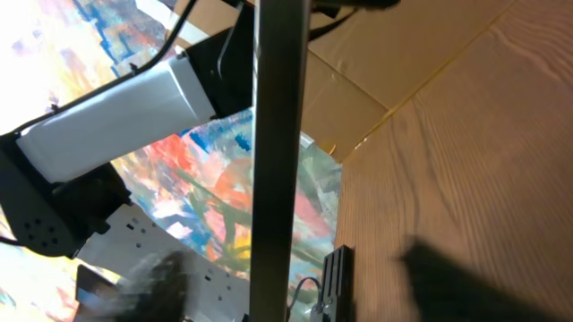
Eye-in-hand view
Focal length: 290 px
From the camera's viewpoint, is the spot at pixel 156,73 closer in than the spot at pixel 390,303? (yes/no) -> yes
From the camera's viewpoint, is the spot at pixel 405,258 closer in than the spot at pixel 381,92? (yes/no) -> yes
From the camera's viewpoint, is the spot at pixel 146,36 closer in than the spot at pixel 506,21? (yes/no) -> no
What's the camera depth reading for the spot at pixel 487,137? Use mm. -> around 413 mm
Say how far the spot at pixel 487,137 is from the spot at pixel 390,303. Use mm. -> around 272 mm
So how far is the spot at pixel 506,21 from the spot at pixel 405,258? Use mm. -> around 488 mm
